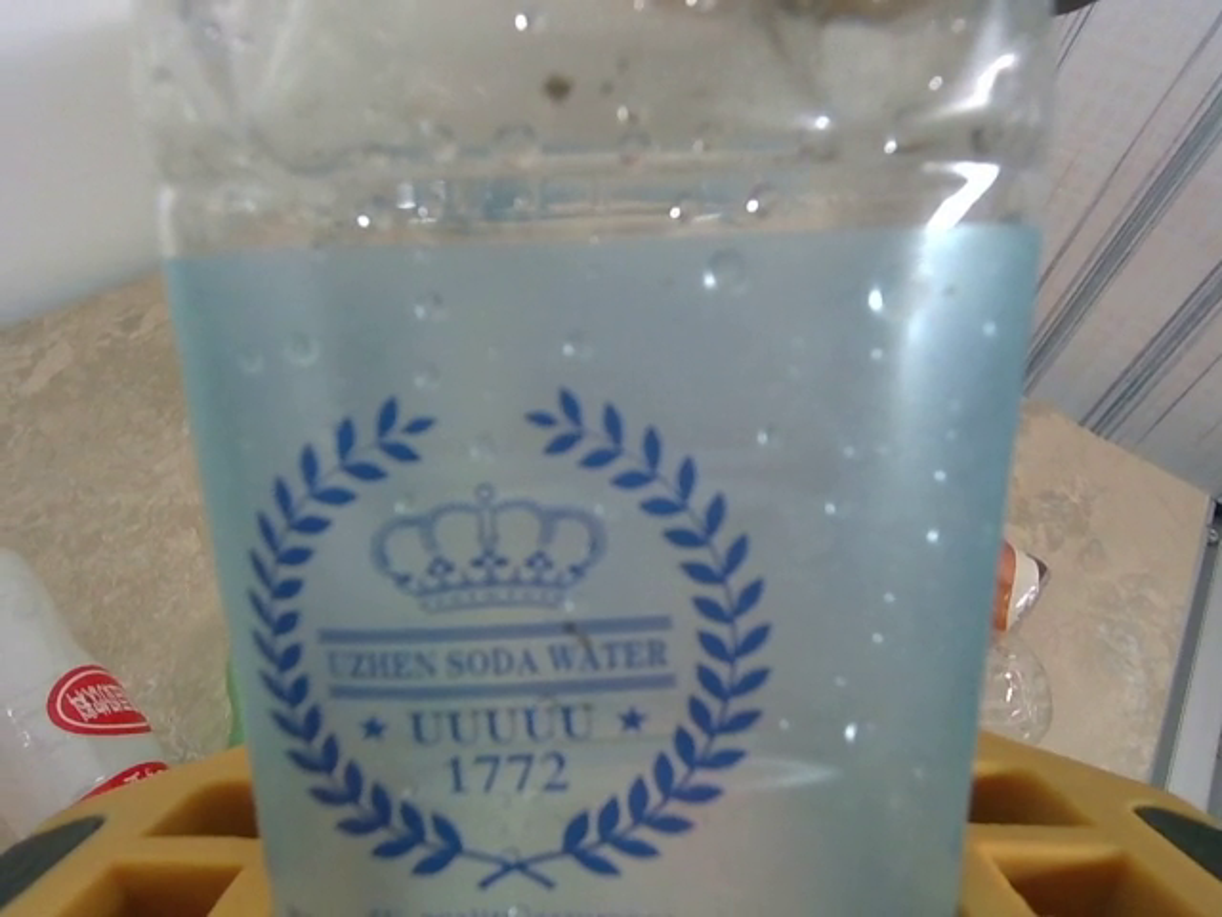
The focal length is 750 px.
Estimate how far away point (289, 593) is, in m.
0.056
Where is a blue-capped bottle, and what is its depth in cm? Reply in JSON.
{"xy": [600, 323], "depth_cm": 5.6}
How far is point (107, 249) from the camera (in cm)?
53.0
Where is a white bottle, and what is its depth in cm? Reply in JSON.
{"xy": [73, 736], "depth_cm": 28.0}
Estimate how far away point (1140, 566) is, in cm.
49.8
